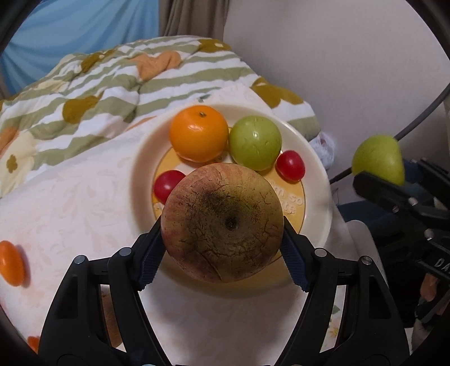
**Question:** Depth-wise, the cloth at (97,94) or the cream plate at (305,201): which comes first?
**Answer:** cream plate

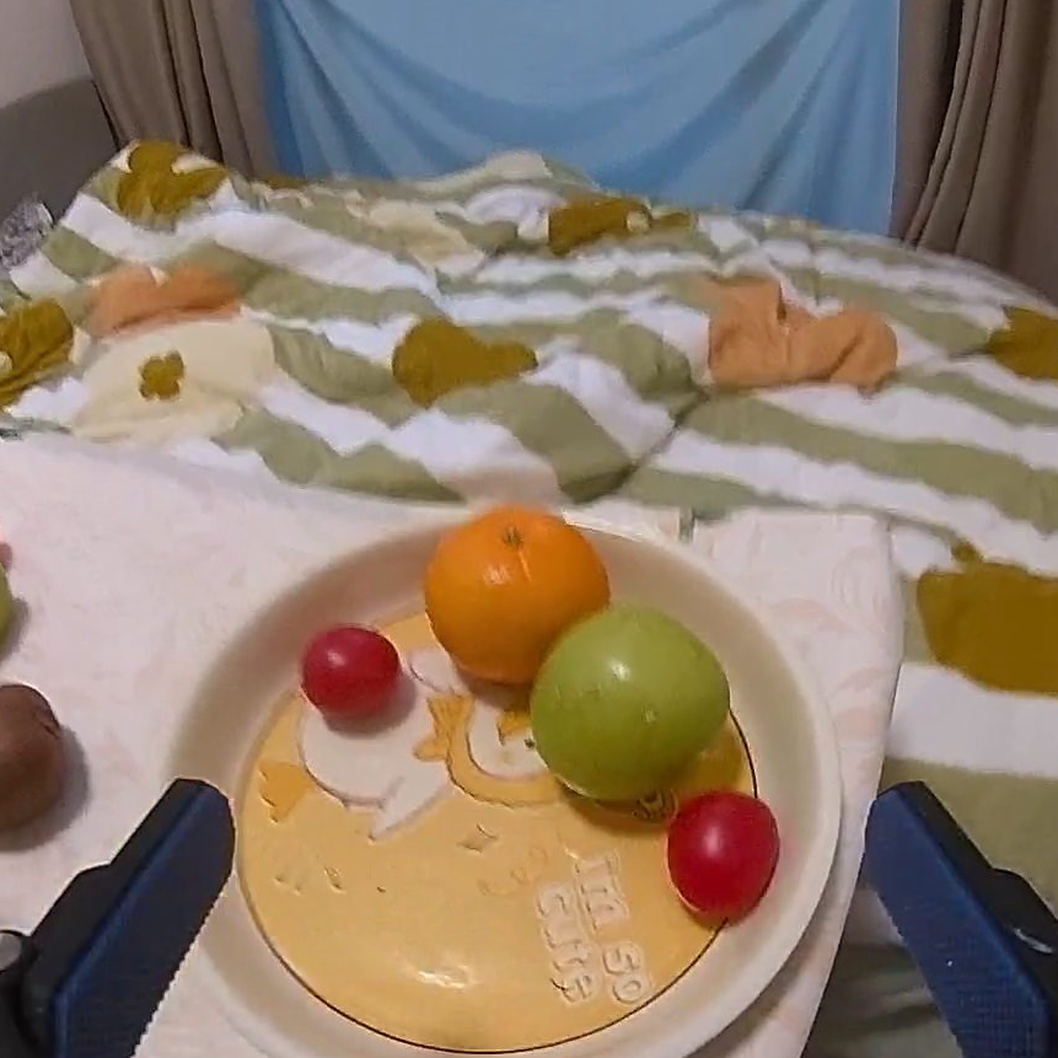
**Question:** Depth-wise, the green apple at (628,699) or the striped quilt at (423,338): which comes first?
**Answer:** green apple

